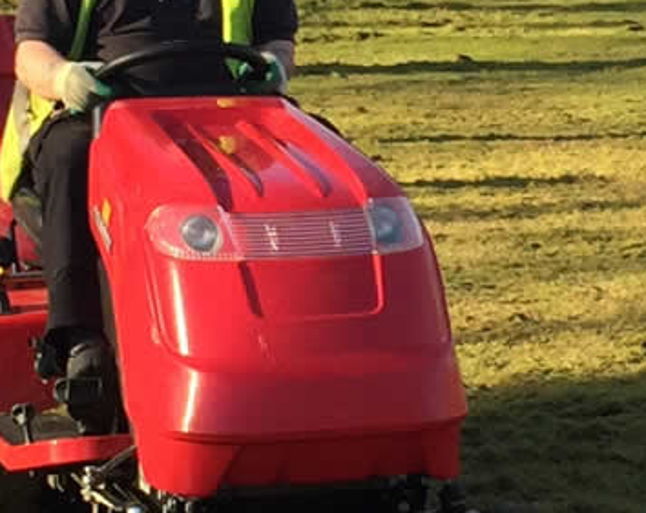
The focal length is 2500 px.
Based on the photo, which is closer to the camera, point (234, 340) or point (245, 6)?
point (234, 340)

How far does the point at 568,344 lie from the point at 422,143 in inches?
171

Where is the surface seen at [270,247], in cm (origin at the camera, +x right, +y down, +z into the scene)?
(-10, -2, 465)

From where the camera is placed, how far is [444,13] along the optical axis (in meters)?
18.8

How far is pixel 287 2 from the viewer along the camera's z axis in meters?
5.76

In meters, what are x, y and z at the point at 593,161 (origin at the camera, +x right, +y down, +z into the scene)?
(1.31, -0.46, 12.13)

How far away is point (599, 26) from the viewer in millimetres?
18252

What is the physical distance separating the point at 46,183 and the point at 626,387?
2.97 metres

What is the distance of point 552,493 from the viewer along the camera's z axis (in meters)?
6.63

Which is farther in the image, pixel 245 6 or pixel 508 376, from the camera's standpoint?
pixel 508 376

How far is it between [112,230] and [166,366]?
0.45 m

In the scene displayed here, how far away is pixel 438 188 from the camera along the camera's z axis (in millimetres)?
11234

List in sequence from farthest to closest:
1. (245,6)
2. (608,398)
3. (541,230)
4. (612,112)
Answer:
1. (612,112)
2. (541,230)
3. (608,398)
4. (245,6)

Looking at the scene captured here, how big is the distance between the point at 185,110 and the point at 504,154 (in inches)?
285

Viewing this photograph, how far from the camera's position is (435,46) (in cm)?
1691

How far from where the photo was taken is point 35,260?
6032 millimetres

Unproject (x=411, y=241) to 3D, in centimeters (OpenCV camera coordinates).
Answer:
(17, -3, 477)

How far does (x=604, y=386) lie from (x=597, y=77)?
309 inches

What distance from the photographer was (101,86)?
5.28 metres

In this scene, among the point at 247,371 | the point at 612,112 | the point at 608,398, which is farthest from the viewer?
the point at 612,112

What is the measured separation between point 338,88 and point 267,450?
10.3 metres

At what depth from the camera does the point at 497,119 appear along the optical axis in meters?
13.6

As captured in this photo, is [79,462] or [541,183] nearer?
[79,462]
